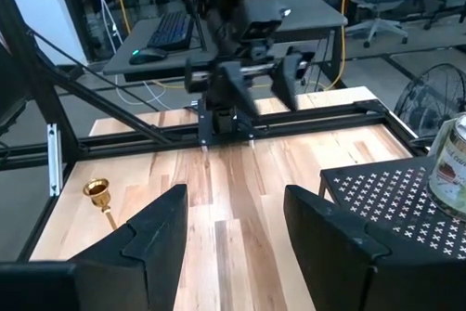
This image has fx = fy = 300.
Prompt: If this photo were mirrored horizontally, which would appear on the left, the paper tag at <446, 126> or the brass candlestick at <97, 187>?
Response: the paper tag

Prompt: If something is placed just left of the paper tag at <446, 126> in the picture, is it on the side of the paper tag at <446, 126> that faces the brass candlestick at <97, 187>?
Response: yes

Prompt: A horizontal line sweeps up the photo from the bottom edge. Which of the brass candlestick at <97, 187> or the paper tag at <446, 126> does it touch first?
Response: the brass candlestick

